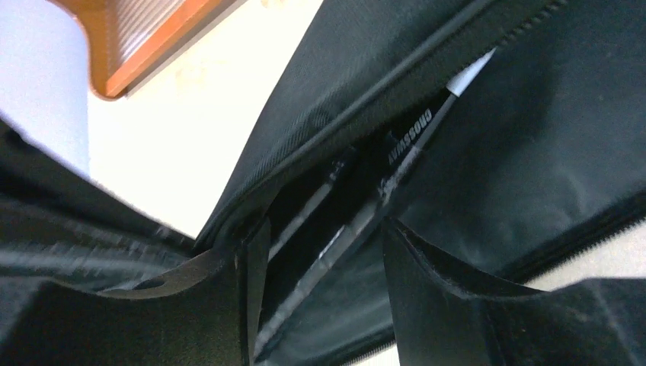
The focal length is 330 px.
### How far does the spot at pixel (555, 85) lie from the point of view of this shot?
The spot at pixel (555, 85) sits about 12.9 cm away.

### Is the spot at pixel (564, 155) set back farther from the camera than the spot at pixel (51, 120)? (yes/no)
No

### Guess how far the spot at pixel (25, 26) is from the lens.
Roughly 53.8 cm from the viewpoint.

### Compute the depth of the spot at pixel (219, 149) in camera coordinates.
I'd say 29.5 cm.

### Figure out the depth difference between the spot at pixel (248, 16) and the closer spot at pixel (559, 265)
The spot at pixel (248, 16) sits 13.1 cm further back.

